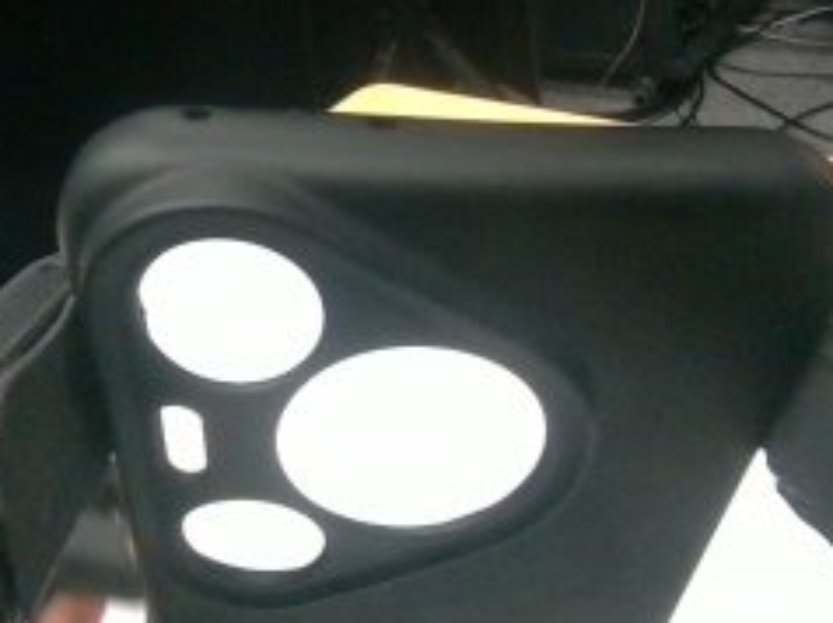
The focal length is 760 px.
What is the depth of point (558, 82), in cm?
171.0
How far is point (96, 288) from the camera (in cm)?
7.5
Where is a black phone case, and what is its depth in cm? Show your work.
Location: (453, 404)
Endpoints: (103, 386), (789, 386)
Size in the image = 789 - 103 = 686 px
Physical size ≈ 7.3 cm
Depth = focal length * physical size / size in the image = 760 * 7.3 / 686 = 8.1 cm
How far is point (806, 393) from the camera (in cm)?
8.0
